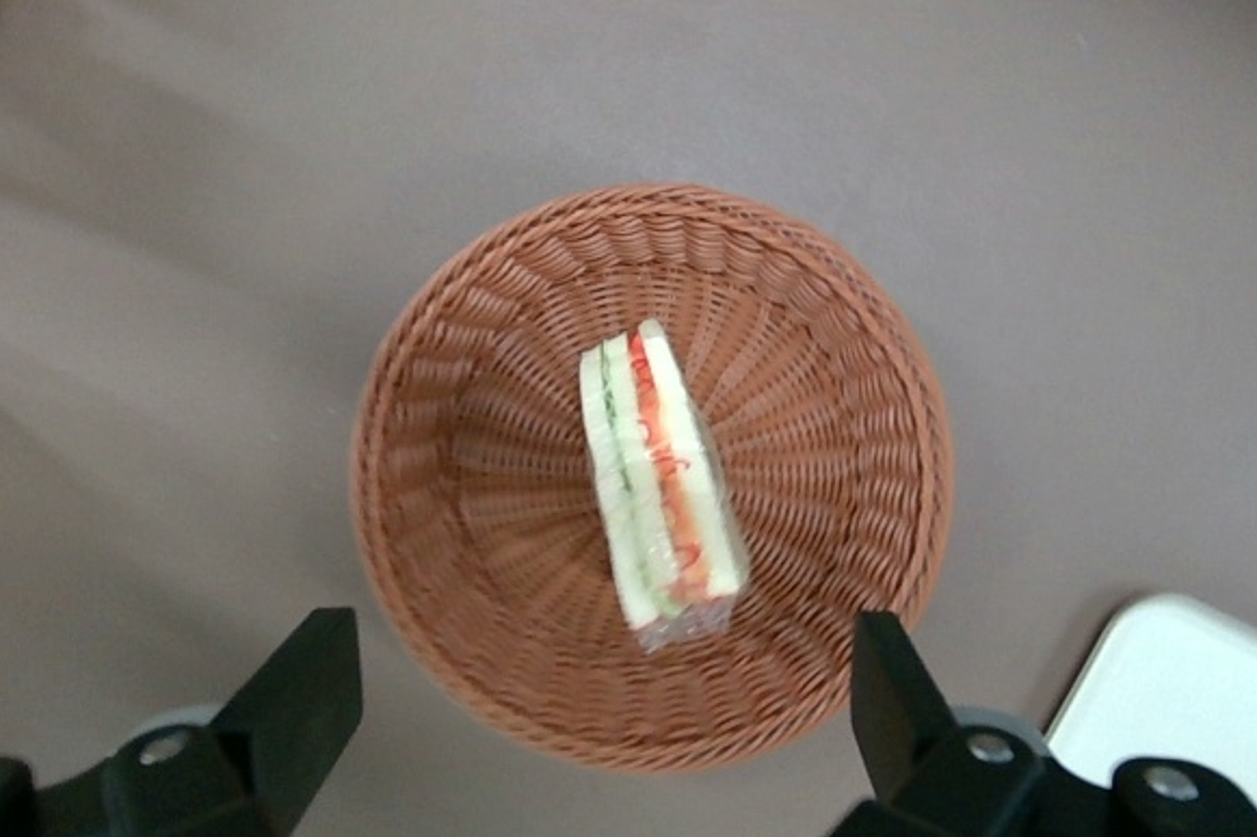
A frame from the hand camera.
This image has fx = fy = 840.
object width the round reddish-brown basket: 29 cm.
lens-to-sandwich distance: 36 cm.
